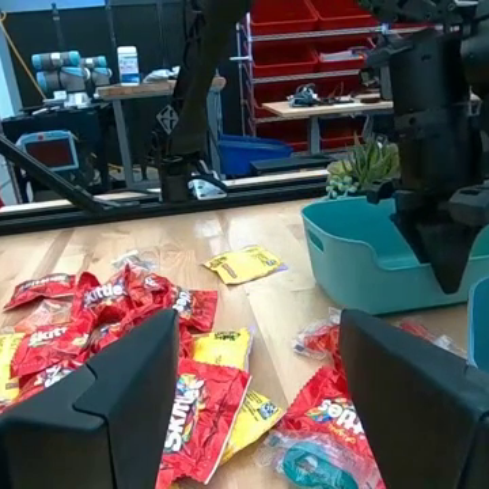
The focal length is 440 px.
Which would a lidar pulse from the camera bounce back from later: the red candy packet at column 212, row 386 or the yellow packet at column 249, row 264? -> the yellow packet
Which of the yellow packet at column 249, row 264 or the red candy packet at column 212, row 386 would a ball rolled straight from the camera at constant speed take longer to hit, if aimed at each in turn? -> the yellow packet
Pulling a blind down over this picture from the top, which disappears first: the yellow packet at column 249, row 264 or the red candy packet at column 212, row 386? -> the yellow packet
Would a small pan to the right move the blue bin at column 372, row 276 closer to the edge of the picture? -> no
